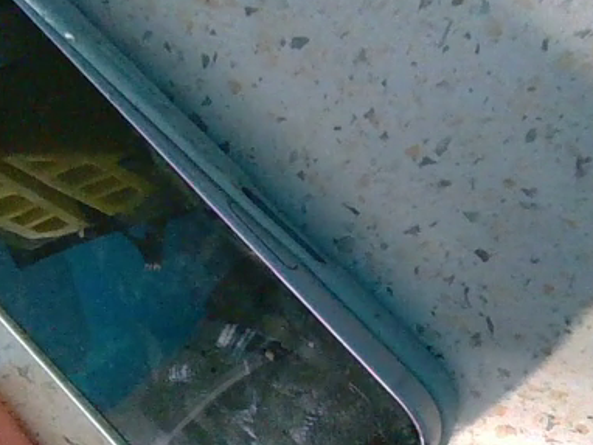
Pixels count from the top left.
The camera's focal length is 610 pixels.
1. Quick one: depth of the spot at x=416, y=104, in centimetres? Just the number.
11.1
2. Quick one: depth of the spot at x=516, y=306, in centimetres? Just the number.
10.8
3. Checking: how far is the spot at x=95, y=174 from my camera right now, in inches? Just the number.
5.3
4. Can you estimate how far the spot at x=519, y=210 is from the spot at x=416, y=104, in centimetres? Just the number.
2.6
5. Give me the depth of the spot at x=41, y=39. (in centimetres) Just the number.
13.2
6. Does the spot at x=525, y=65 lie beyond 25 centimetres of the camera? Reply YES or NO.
NO
